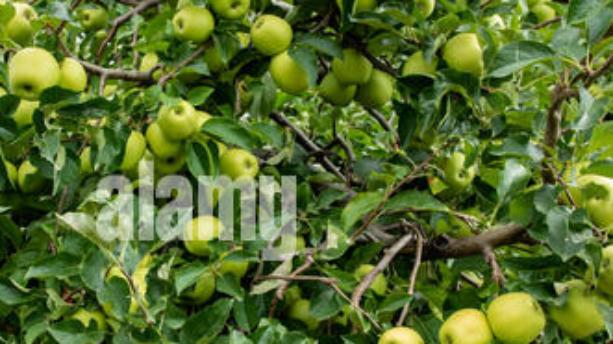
> Any idea how wide the apple near (578, 311) is (meters)? Tell me briefly.
The apple near (578, 311) has a width of 0.07 metres.
